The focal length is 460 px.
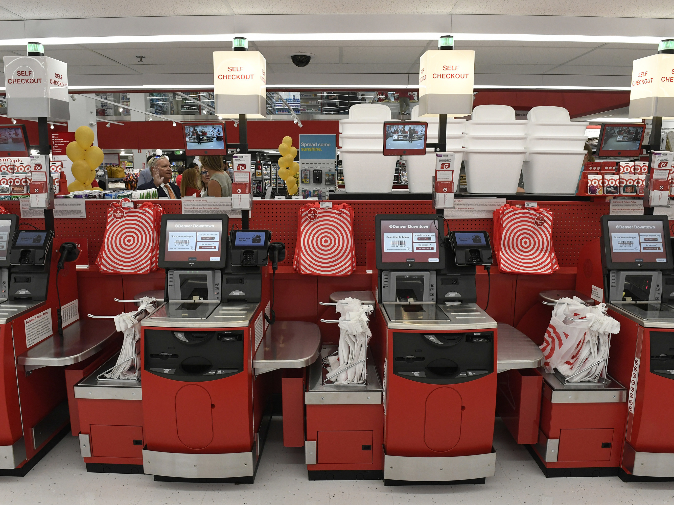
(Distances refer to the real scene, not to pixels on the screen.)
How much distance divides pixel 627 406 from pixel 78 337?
134 inches

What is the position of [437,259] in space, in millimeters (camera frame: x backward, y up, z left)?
(-2854, -42, -620)

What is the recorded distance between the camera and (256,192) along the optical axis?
38.3 ft

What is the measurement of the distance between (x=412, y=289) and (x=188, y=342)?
136cm

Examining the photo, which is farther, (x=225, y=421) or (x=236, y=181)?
(x=236, y=181)

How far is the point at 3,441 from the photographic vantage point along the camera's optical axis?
2602 mm

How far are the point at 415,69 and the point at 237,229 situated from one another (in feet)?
16.0

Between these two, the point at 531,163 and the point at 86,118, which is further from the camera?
the point at 86,118

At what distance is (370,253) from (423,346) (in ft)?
3.08

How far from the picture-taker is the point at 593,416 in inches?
106

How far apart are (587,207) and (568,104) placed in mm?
5815

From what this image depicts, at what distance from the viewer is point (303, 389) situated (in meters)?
2.72

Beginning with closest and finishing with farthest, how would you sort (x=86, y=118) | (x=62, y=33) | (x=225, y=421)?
(x=225, y=421), (x=62, y=33), (x=86, y=118)

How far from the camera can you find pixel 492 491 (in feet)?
8.67

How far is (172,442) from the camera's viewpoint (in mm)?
2545

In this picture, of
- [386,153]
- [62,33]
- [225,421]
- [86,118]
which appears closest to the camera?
[225,421]

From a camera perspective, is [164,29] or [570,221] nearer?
[570,221]

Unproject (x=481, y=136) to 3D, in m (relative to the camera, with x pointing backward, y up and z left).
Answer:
(-3.31, 0.83, -1.04)

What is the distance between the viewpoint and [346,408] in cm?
261

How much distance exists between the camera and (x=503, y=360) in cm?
265

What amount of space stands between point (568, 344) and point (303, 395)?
5.19 feet

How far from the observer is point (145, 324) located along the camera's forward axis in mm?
2463

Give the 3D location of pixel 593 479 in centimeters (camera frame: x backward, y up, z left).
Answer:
(-277, -136, -153)
